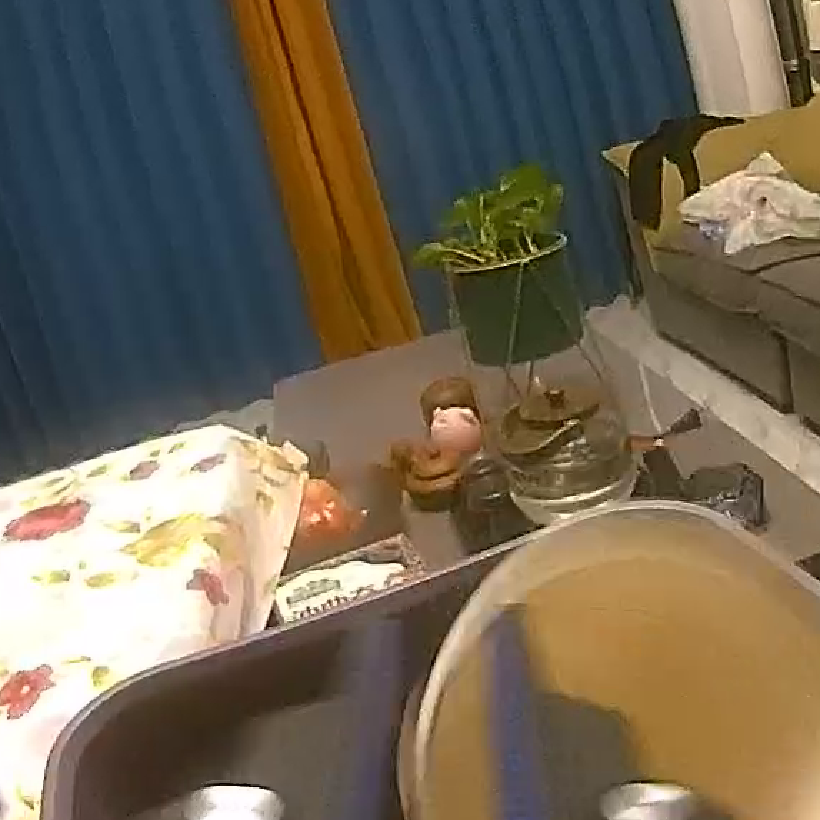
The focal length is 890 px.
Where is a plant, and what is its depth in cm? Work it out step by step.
Pixel: (503, 223)
Edge pixels: (425, 266), (563, 191)
Span in pixels = sqrt((563 - 425)^2 + (266 - 191)^2) = 157 px
True span ≈ 24.4 cm
Distance from the camera = focal length * true span / span in pixels = 890 * 24.4 / 157 = 138.3 cm
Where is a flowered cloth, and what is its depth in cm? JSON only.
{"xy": [59, 585], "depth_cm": 49.6}
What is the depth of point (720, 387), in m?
2.28
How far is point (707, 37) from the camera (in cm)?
282.8
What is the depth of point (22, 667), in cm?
41.2
